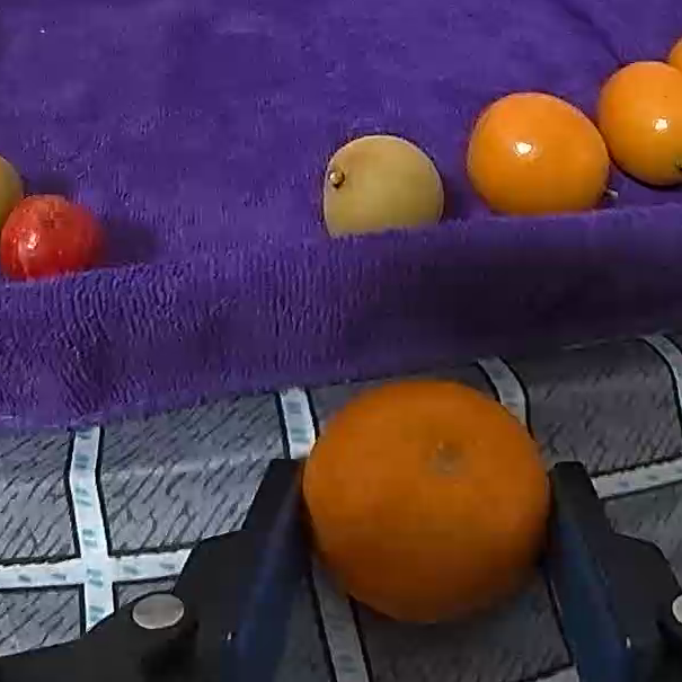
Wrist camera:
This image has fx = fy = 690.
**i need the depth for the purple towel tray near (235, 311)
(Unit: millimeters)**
The z-distance from the camera to the purple towel tray near (235, 311) is 113 mm.

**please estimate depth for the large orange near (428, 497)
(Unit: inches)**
The large orange near (428, 497) is at a depth of 3.9 in.

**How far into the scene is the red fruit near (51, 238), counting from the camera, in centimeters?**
From where the picture was taken, the red fruit near (51, 238) is about 12.6 cm away.

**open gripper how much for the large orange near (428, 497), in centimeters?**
The large orange near (428, 497) has a width of 3.9 cm.

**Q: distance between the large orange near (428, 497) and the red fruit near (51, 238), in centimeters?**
Between the large orange near (428, 497) and the red fruit near (51, 238), the distance is 9.1 cm.

